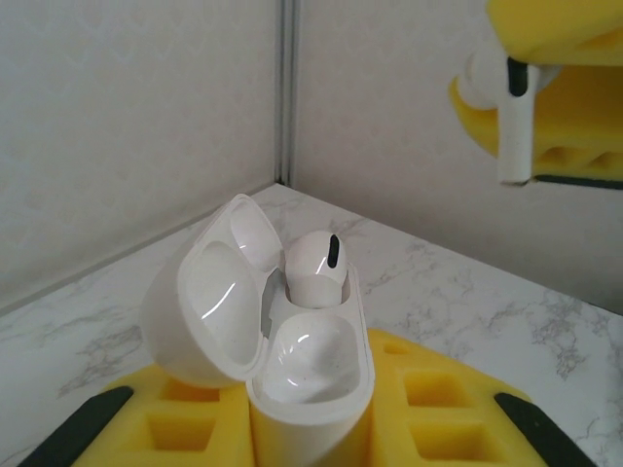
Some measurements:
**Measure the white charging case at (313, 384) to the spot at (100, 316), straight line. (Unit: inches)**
20.1

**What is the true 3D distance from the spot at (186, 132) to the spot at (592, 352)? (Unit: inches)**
27.1

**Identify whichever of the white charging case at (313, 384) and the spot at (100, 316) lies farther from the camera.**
spot at (100, 316)

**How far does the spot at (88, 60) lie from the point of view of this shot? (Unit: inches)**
19.1

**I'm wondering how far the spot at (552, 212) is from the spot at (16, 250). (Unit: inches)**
31.4

